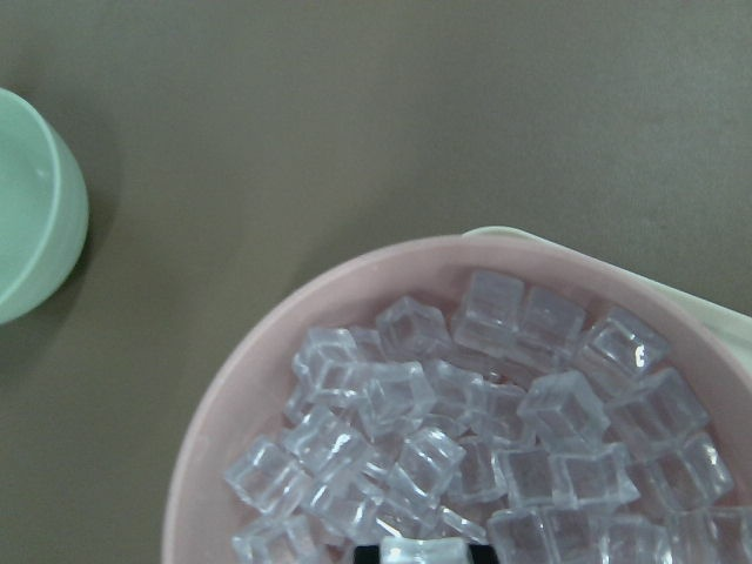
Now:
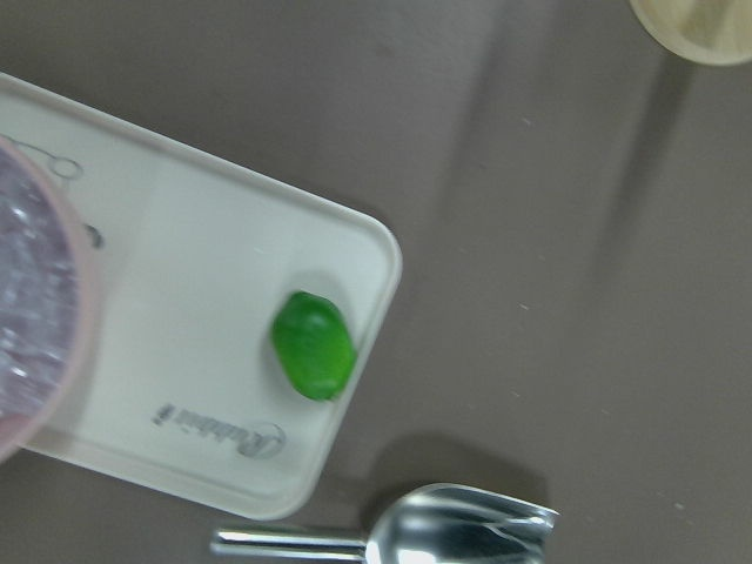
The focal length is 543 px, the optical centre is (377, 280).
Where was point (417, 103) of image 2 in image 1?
out of view
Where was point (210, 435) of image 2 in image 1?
out of view
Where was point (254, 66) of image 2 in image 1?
out of view
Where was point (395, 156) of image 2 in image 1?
out of view
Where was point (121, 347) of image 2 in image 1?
out of view
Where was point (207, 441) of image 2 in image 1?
out of view
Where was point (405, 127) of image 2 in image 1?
out of view
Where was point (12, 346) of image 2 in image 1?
out of view
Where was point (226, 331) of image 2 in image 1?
out of view
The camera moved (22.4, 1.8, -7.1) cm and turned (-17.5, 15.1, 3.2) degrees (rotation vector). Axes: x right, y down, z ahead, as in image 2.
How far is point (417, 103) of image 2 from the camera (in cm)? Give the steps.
Same point in image 1: out of view, so can't triangulate
Estimated depth ≈ 36.7 cm
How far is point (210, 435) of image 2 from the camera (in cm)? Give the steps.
Same point in image 1: out of view, so can't triangulate
Estimated depth ≈ 37.2 cm
